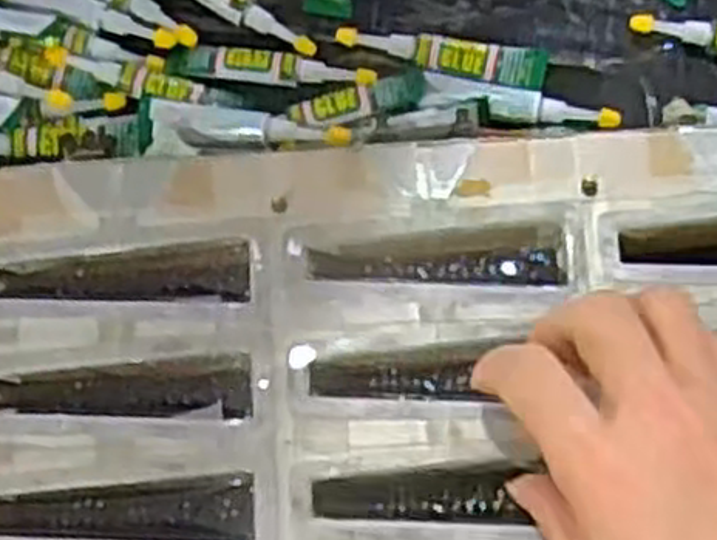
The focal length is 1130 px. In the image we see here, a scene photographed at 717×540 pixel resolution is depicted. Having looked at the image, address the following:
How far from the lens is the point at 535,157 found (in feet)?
1.358

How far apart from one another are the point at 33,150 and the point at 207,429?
0.135 metres

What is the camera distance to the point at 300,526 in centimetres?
37.8

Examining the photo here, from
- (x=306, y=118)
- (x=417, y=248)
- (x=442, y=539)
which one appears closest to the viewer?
(x=442, y=539)

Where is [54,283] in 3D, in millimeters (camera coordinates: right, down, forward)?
(-112, 5, 420)

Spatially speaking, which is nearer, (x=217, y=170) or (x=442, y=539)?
(x=442, y=539)

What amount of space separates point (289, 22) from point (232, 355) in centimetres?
15.4

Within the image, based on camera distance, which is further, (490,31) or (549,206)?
(490,31)

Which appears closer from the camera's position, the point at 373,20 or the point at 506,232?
the point at 506,232

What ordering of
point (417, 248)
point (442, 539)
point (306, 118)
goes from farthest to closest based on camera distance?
1. point (306, 118)
2. point (417, 248)
3. point (442, 539)

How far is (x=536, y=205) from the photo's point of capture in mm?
409

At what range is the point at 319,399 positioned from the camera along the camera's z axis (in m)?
0.393

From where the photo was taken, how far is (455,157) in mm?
417

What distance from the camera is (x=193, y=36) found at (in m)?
0.473

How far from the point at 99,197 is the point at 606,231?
0.185m

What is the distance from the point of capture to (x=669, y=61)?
1.528 ft

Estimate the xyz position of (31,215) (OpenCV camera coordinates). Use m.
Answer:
(-0.119, -0.020, 0.418)

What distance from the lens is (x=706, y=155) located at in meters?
0.412

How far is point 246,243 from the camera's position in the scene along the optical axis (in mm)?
411

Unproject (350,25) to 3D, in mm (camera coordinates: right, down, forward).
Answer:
(-3, -101, 474)

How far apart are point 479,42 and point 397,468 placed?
0.592ft

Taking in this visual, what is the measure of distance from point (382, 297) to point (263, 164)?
2.68 inches

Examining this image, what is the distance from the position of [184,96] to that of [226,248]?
82 mm
